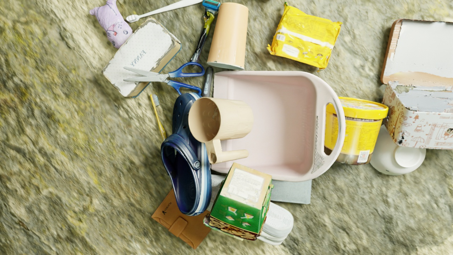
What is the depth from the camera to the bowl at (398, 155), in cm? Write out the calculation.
Opposite edges: (377, 136), (422, 162)
Physical size parallel to the image plane ≈ 10.6 cm
Apparent size = √((422 − 377)² + (162 − 136)²) = 52 px
Focal length ≈ 320 px
Depth = focal length × physical size ÷ apparent size = 320 × 10.6 ÷ 52 = 65.2 cm
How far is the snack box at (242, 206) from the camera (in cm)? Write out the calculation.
Opposite edges: (253, 169), (229, 234)
Physical size parallel to the image plane ≈ 13.3 cm
Apparent size = √((253 − 229)² + (234 − 169)²) = 69 px
Depth = focal length × physical size ÷ apparent size = 320 × 13.3 ÷ 69 = 61.7 cm
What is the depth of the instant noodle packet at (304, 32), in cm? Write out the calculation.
Opposite edges: (277, 26), (333, 47)
Physical size parallel to the image plane ≈ 12.3 cm
Apparent size = √((333 − 277)² + (47 − 26)²) = 60 px
Depth = focal length × physical size ÷ apparent size = 320 × 12.3 ÷ 60 = 65.6 cm
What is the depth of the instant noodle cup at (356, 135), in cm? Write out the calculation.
Opposite edges: (356, 98), (356, 164)
Physical size parallel to the image plane ≈ 13.3 cm
Apparent size = 164 − 98 = 66 px
Depth = focal length × physical size ÷ apparent size = 320 × 13.3 ÷ 66 = 64.5 cm
